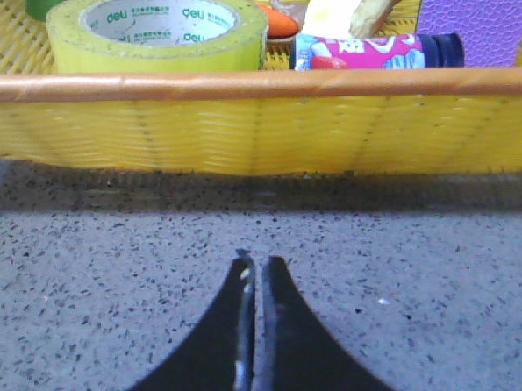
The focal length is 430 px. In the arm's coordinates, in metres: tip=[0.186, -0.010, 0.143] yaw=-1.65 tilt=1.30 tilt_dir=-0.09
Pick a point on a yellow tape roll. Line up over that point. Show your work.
Yellow tape roll: at (160, 30)
Going straight down, the gripper lands at: (256, 366)
Offset right in the picture: about -0.054 m
Offset up in the picture: about 0.193 m
Picture right, in the arm's axes = (cos(yaw), sin(yaw)) = (cos(-1.65), sin(-1.65)) = (-0.079, -0.997)
Picture up, in the arm's axes = (-sin(yaw), cos(yaw)) = (0.997, -0.079)
Move = offset right * picture right + offset up * picture up = -0.054 * (-0.079, -0.997) + 0.193 * (0.997, -0.079) = (0.197, 0.039) m
Goal = tip + move = (0.186, -0.010) + (0.197, 0.039) = (0.383, 0.029) m
Length of the move = sqrt(0.197^2 + 0.039^2) = 0.201 m
Lined up before the move (within 0.02 m)? 0.201 >= 0.02, so no
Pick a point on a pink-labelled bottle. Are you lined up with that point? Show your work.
Pink-labelled bottle: at (370, 51)
Going straight down, the gripper lands at: (256, 366)
Offset right in the picture: about 0.059 m
Offset up in the picture: about 0.125 m
Picture right, in the arm's axes = (cos(yaw), sin(yaw)) = (cos(-1.65), sin(-1.65)) = (-0.079, -0.997)
Picture up, in the arm's axes = (-sin(yaw), cos(yaw)) = (0.997, -0.079)
Move = offset right * picture right + offset up * picture up = 0.059 * (-0.079, -0.997) + 0.125 * (0.997, -0.079) = (0.120, -0.069) m
Goal = tip + move = (0.186, -0.010) + (0.120, -0.069) = (0.306, -0.079) m
Length of the move = sqrt(0.120^2 + (-0.069)^2) = 0.138 m
Lined up (within 0.02 m)? 0.138 >= 0.02, so no
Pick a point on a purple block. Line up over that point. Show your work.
Purple block: at (479, 18)
Going straight down, the gripper lands at: (256, 366)
Offset right in the picture: about 0.141 m
Offset up in the picture: about 0.188 m
Picture right, in the arm's axes = (cos(yaw), sin(yaw)) = (cos(-1.65), sin(-1.65)) = (-0.079, -0.997)
Picture up, in the arm's axes = (-sin(yaw), cos(yaw)) = (0.997, -0.079)
Move = offset right * picture right + offset up * picture up = 0.141 * (-0.079, -0.997) + 0.188 * (0.997, -0.079) = (0.176, -0.155) m
Goal = tip + move = (0.186, -0.010) + (0.176, -0.155) = (0.362, -0.165) m
Length of the move = sqrt(0.176^2 + (-0.155)^2) = 0.235 m
Lined up before the move (within 0.02 m)? 0.235 >= 0.02, so no
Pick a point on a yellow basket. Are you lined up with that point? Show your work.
Yellow basket: at (251, 133)
Going straight down, the gripper lands at: (256, 366)
Offset right in the picture: about 0.000 m
Offset up in the picture: about 0.067 m
Picture right, in the arm's axes = (cos(yaw), sin(yaw)) = (cos(-1.65), sin(-1.65)) = (-0.079, -0.997)
Picture up, in the arm's axes = (-sin(yaw), cos(yaw)) = (0.997, -0.079)
Move = offset right * picture right + offset up * picture up = 0.000 * (-0.079, -0.997) + 0.067 * (0.997, -0.079) = (0.067, -0.005) m
Goal = tip + move = (0.186, -0.010) + (0.067, -0.005) = (0.253, -0.015) m
Length of the move = sqrt(0.067^2 + (-0.005)^2) = 0.067 m
Lined up (within 0.02 m)? 0.067 >= 0.02, so no
